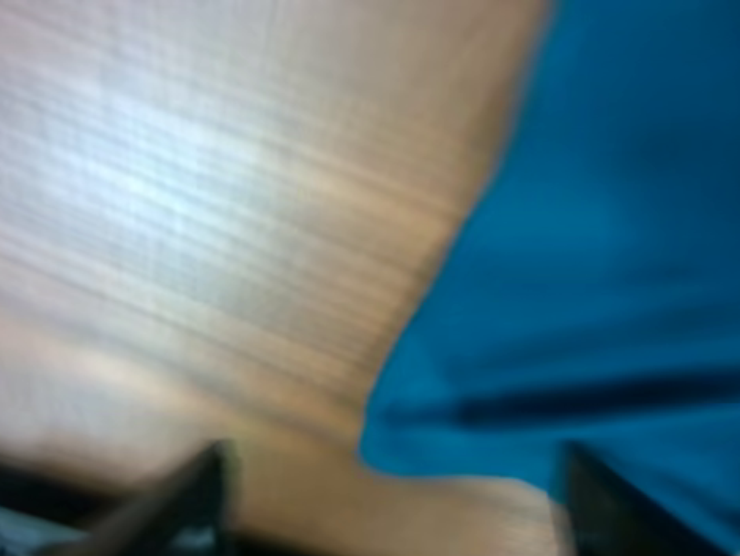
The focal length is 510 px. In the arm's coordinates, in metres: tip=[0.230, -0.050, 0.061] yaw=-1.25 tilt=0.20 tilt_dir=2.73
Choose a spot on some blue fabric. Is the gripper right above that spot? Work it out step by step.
Blue fabric: pixel (658, 317)
Going straight down, the gripper lands at: (429, 257)
Offset right in the picture ≈ 0.072 m
Offset up in the picture ≈ -0.015 m
Picture right, in the arm's axes = (cos(yaw), sin(yaw)) = (cos(-1.25), sin(-1.25)) = (0.315, -0.949)
Picture up, in the arm's axes = (-sin(yaw), cos(yaw)) = (0.949, 0.315)
Move = offset right * picture right + offset up * picture up = 0.072 * (0.315, -0.949) + (-0.015) * (0.949, 0.315) = (0.008, -0.073) m
Goal = tip + move = (0.230, -0.050) + (0.008, -0.073) = (0.238, -0.123) m
Distance to move = sqrt(0.008^2 + (-0.073)^2) = 0.073 m
Lined up (within 0.02 m)? 0.073 >= 0.02, so no
